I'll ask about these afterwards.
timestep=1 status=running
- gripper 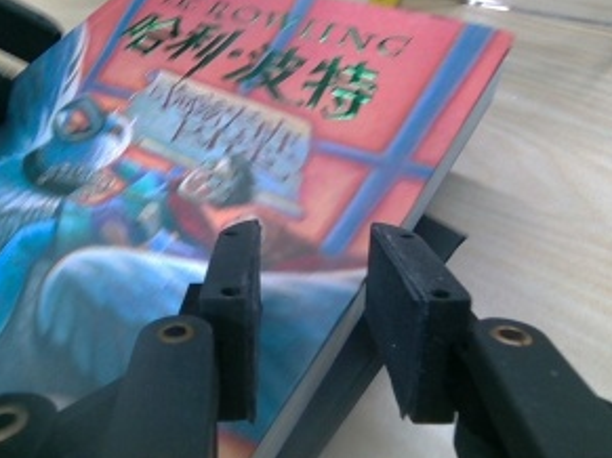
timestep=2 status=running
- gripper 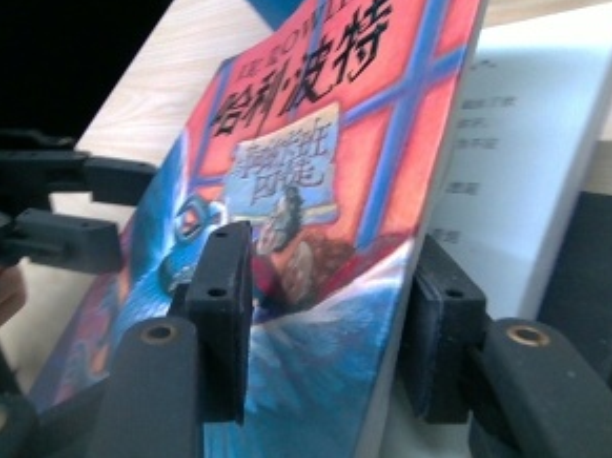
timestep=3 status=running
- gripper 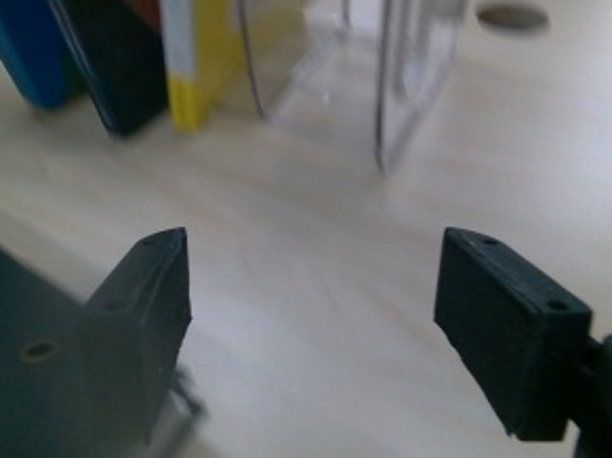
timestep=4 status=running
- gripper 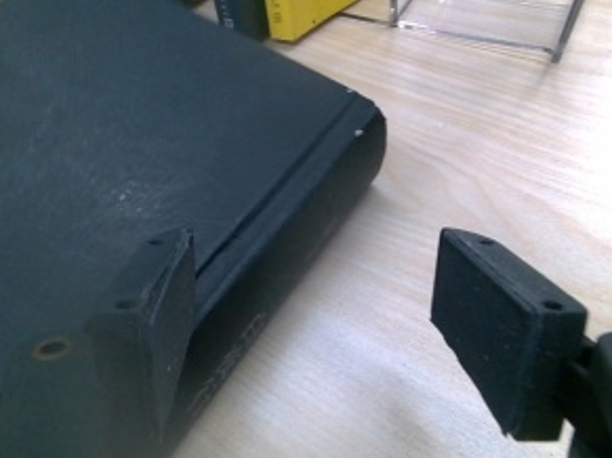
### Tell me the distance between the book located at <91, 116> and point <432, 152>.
0.131 m

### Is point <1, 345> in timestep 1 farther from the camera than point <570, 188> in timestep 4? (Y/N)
N

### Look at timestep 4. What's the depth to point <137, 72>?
0.161 m

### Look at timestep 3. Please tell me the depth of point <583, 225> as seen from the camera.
0.218 m

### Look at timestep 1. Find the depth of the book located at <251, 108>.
0.142 m

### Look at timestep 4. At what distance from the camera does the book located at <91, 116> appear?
0.146 m

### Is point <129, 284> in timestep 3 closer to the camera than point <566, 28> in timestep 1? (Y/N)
Y

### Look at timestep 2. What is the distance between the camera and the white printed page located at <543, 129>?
0.121 m

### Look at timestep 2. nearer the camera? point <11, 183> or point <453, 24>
point <453, 24>

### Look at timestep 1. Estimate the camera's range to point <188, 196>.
0.123 m

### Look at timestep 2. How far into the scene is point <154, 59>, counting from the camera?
0.473 m

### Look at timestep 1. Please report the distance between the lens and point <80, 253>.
0.120 m

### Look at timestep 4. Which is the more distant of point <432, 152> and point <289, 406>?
point <432, 152>

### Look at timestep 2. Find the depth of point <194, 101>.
0.360 m

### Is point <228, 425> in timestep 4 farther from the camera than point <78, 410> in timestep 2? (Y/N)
Y

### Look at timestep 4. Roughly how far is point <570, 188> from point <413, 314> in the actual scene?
0.082 m

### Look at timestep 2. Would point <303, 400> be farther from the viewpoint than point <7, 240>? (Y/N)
N

